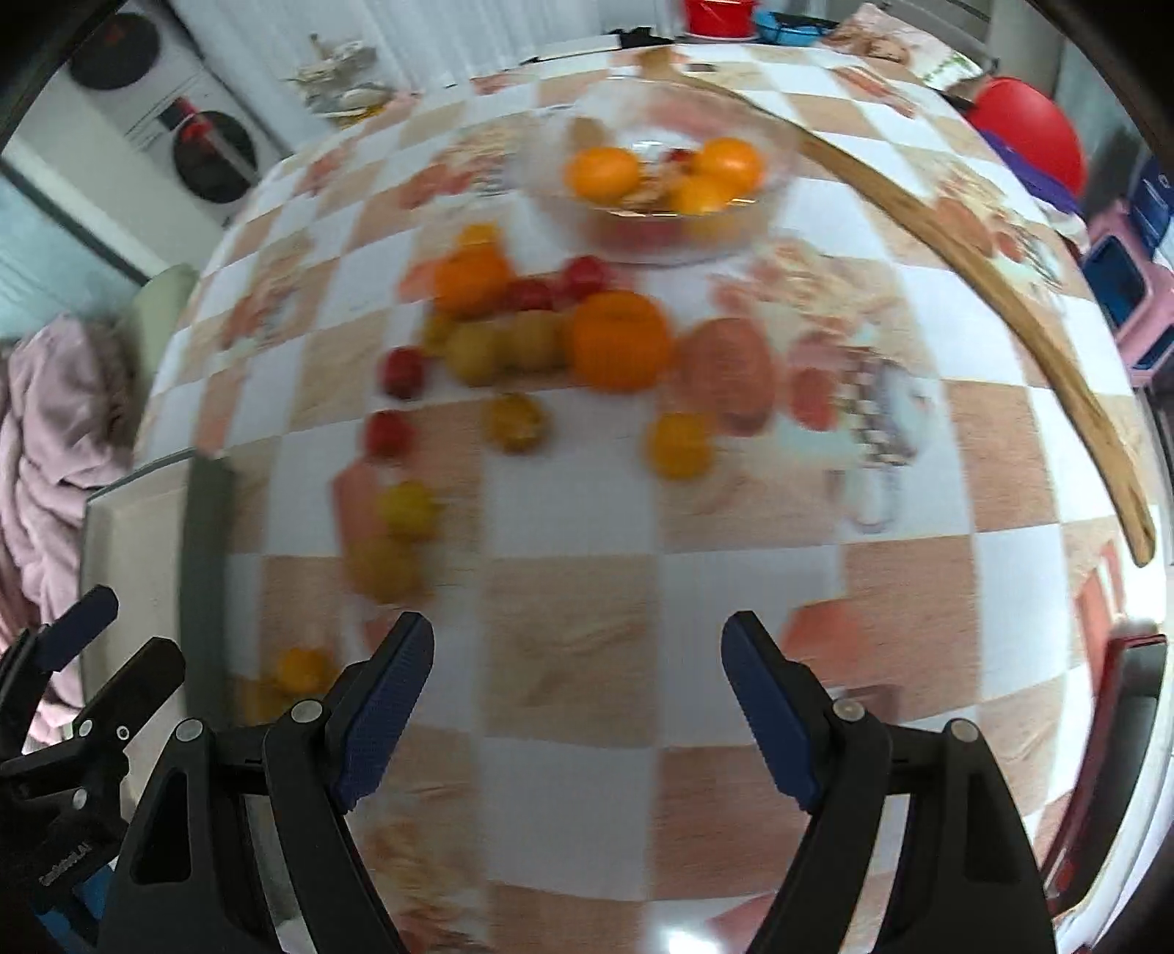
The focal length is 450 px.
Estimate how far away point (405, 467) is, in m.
0.180
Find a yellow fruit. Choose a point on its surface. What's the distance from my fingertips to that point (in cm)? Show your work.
Where the fingertips would meet: at (579, 626), depth ≈ 12.9 cm
Yellow fruit: at (409, 508), depth ≈ 15.9 cm
Forward = object depth - fingertip depth = 15.9 - 12.9 = 3.0 cm
Right of the fingertips ≈ -6.2 cm
Down from the fingertips ≈ -3.4 cm
Straight-line distance = √(forward² + right² + down²) = √(3.0² + (-6.2)² + (-3.4)²) = 7.7 cm
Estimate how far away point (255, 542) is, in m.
0.192
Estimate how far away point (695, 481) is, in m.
0.152
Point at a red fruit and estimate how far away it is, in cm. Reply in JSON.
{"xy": [401, 379], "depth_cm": 17.4}
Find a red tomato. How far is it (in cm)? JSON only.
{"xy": [389, 435], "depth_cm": 17.3}
